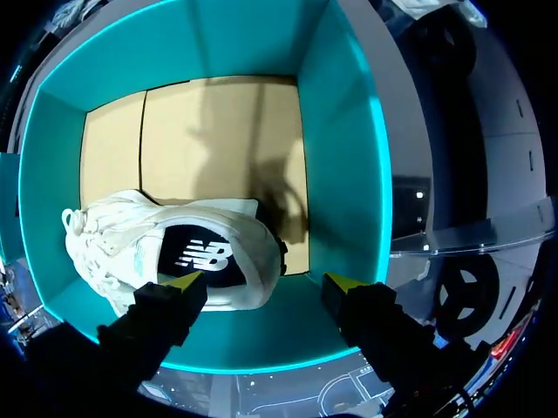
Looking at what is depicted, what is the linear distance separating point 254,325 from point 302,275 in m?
0.104

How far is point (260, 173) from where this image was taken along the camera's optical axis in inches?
8.32

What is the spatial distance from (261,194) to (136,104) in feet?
0.748

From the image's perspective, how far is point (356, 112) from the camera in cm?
10.1

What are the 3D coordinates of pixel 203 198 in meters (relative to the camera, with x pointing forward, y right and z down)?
(0.205, -0.080, -0.010)

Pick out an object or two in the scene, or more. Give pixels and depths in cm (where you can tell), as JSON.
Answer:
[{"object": "box wall", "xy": [340, 131], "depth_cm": 12.6}, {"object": "shoe", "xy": [166, 247]}]

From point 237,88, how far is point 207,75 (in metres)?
0.047

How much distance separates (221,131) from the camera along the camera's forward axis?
0.660 ft

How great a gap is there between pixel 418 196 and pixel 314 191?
23.0 cm

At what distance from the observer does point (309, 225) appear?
0.221m

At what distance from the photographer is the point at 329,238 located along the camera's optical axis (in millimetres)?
165

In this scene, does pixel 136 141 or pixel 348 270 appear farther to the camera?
pixel 136 141

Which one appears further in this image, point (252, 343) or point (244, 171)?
point (244, 171)

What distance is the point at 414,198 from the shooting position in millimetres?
256

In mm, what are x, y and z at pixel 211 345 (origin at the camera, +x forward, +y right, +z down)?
(106, -46, 105)

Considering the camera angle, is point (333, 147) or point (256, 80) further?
point (256, 80)

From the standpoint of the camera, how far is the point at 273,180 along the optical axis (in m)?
0.214

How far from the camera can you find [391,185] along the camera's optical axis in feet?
0.288
